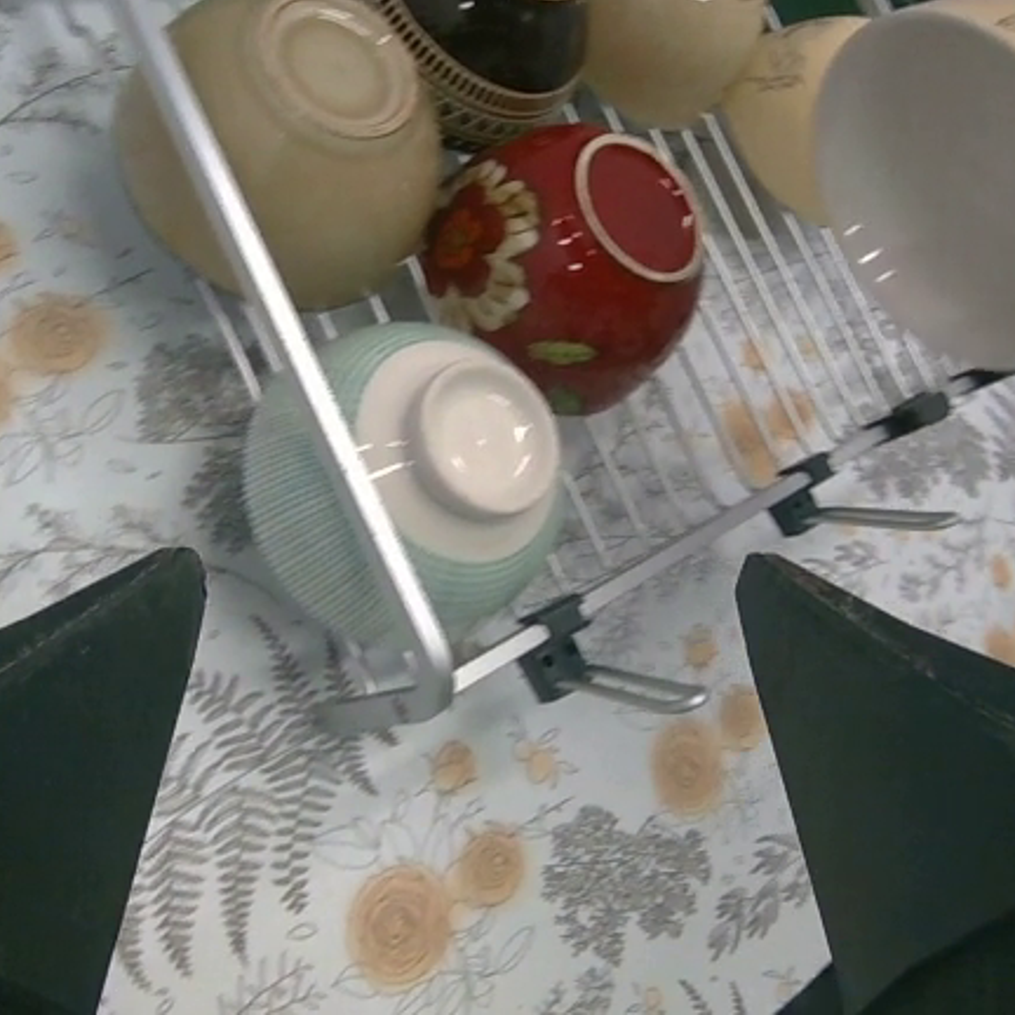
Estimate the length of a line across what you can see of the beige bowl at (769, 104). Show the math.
Actual span ≈ 8.4 cm
Edge pixels: (769, 191), (801, 23)
Apparent span = √((801 - 769)² + (191 - 23)²) = 171 px
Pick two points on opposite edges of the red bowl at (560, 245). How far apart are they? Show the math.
Actual span ≈ 10.1 cm
Edge pixels: (463, 168), (678, 339)
Apparent span = √((678 - 463)² + (339 - 168)²) = 275 px
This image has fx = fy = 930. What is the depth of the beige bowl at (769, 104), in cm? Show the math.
Depth = focal length × actual span / apparent span = 930 × 8.4 / 171 = 45.7 cm
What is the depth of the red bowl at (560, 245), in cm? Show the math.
Depth = focal length × actual span / apparent span = 930 × 10.1 / 275 = 34.2 cm
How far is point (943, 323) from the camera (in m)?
0.300
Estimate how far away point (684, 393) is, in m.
0.467
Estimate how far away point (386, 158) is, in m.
0.287
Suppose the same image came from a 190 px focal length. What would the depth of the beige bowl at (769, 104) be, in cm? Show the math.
Depth = focal length × actual span / apparent span = 190 × 8.4 / 171 = 9.3 cm
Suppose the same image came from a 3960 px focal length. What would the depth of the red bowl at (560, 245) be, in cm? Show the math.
Depth = focal length × actual span / apparent span = 3960 × 10.1 / 275 = 145.4 cm
